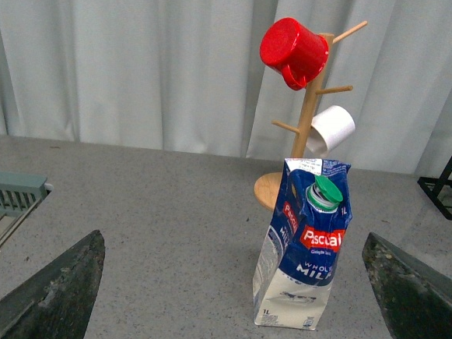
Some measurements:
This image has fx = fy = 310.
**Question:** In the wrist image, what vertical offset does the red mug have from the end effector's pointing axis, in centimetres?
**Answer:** Up: 1.6 cm.

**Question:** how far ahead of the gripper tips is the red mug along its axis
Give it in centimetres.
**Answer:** 34.8 cm.

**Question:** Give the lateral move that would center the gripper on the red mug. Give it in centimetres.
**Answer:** Right: 10.5 cm.

